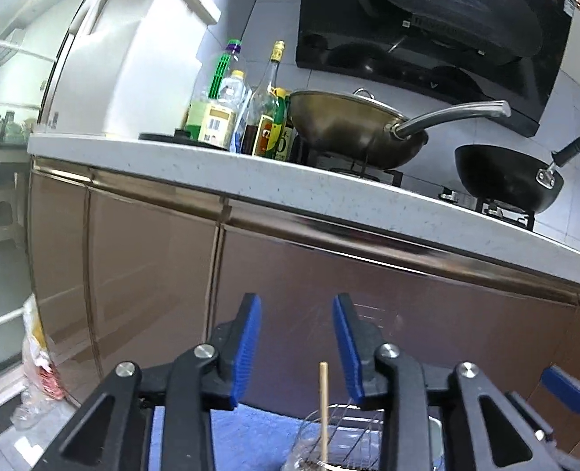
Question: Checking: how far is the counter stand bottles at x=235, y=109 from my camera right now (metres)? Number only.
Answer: 0.512

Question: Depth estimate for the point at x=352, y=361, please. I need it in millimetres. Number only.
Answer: 77

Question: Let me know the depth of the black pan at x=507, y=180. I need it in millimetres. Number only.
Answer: 423

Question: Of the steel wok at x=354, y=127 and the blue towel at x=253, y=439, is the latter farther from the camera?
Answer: No.

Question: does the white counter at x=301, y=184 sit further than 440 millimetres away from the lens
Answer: No.

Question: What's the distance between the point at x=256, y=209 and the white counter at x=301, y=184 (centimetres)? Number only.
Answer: 5.8

